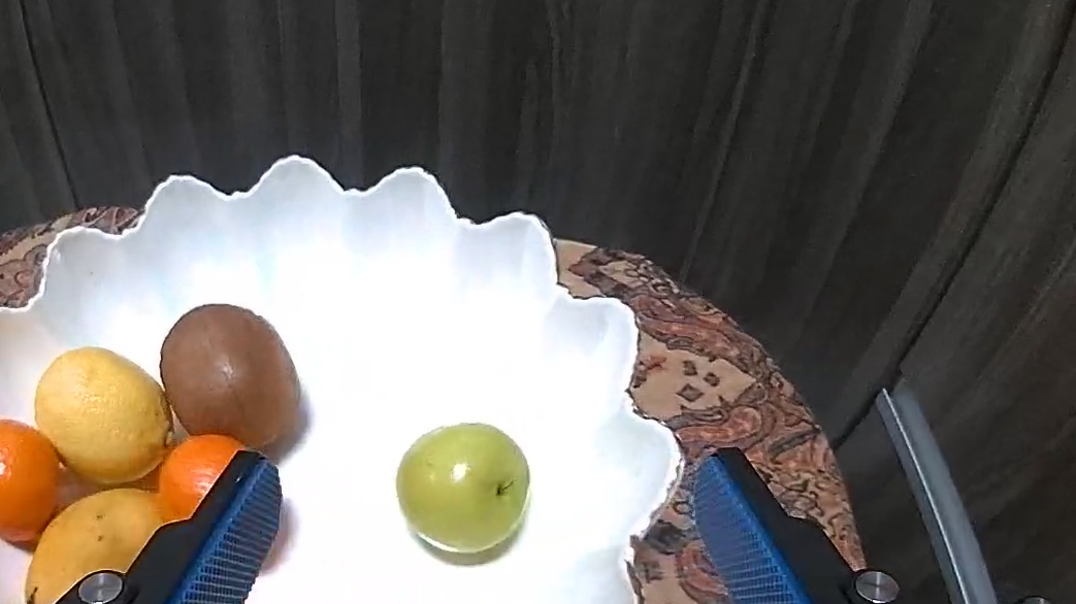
**Question:** With pixel rows counted downward from the top edge, which has the larger row number, the kiwi or the green fruit seen at (462, 478)? Answer in JSON.
**Answer:** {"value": "the green fruit"}

**Question:** Turn the image a quarter turn anticlockwise: which of the kiwi or the green fruit seen at (462, 478) is then nearer the right-hand edge? Answer in JSON.
**Answer:** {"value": "the green fruit"}

**Question:** If things can only be pushed leftward in the camera's view, which of the kiwi or the green fruit seen at (462, 478) should be pushed to widen the gap between them? Answer in JSON.
**Answer:** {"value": "the kiwi"}

**Question:** Knock the kiwi into the green fruit seen at (462, 478): which way does the green fruit seen at (462, 478) go on camera, right or left? Answer in JSON.
**Answer:** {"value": "right"}

